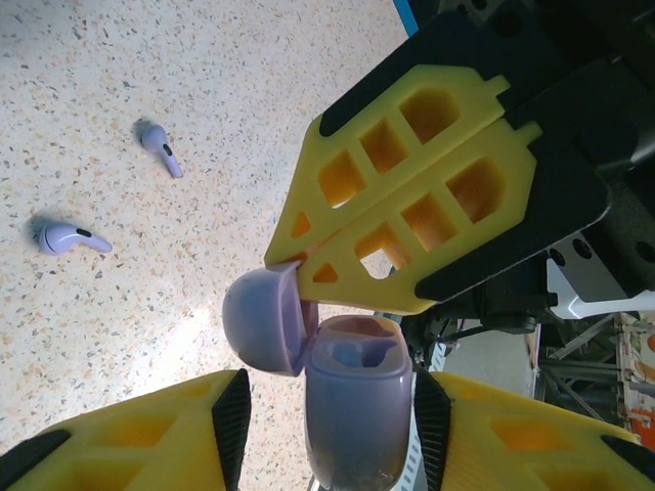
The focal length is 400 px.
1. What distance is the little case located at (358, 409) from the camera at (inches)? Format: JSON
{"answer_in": 3.1}
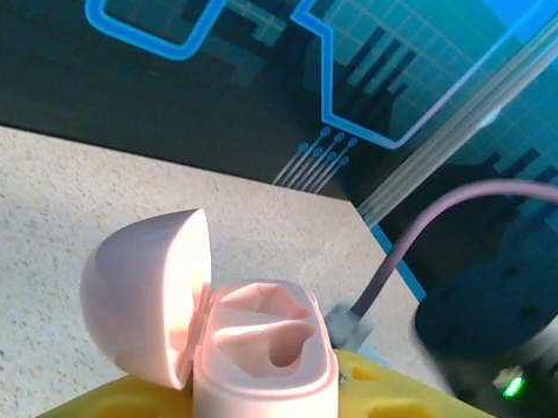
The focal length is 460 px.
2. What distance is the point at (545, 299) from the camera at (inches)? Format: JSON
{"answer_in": 6.3}
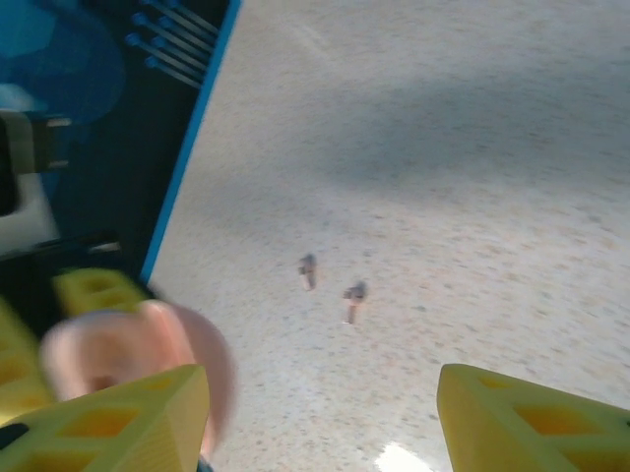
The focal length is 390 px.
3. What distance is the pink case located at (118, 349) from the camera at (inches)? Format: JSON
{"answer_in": 4.0}
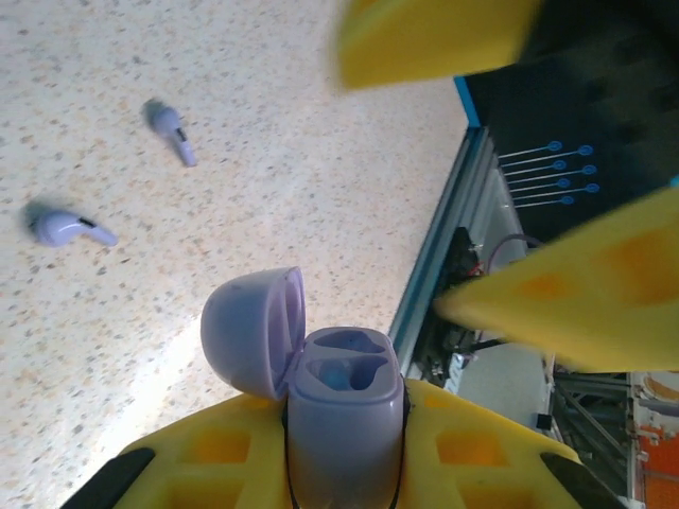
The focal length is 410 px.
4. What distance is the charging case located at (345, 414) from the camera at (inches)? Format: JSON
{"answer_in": 2.6}
